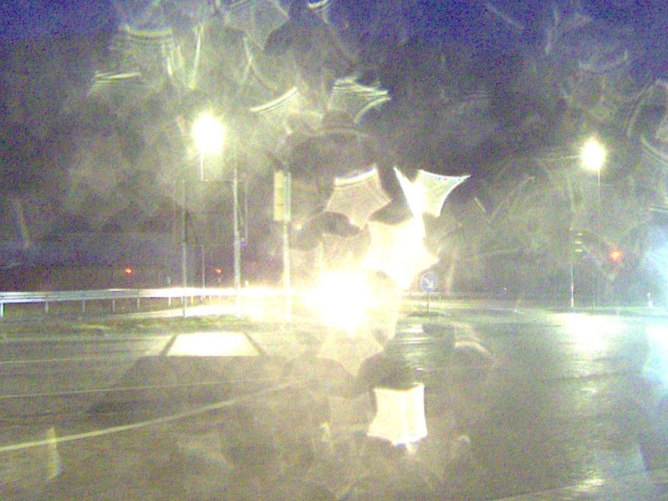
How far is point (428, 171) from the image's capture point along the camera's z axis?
25.7 metres

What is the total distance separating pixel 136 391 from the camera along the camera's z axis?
8796mm

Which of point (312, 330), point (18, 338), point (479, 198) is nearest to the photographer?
point (18, 338)

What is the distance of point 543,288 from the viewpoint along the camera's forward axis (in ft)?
117

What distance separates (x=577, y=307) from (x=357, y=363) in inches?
1028

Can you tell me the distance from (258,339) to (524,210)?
79.6ft

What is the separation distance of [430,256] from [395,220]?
1533 mm

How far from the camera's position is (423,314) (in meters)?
25.8

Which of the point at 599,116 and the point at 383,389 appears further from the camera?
the point at 599,116

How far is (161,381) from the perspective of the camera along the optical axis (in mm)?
9337

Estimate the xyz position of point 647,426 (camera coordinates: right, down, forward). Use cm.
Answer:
(285, 154, 763)

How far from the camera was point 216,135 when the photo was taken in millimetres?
19953

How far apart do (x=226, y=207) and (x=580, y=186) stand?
20.2m

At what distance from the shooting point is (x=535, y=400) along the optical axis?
28.4 ft

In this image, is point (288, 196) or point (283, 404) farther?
point (288, 196)

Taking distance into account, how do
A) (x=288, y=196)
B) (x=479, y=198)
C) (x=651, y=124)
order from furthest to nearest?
(x=651, y=124) > (x=479, y=198) > (x=288, y=196)

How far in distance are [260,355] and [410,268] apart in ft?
47.7

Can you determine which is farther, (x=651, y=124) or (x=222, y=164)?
(x=651, y=124)

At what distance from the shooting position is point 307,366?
11.1 meters

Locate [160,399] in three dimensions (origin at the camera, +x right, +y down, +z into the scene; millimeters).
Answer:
(-1742, 1430, 8131)

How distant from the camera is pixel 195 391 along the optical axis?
8.77 meters

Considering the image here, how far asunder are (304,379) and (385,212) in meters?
16.5

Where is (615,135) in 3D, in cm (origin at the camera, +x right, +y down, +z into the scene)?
(1171, -457, 3498)
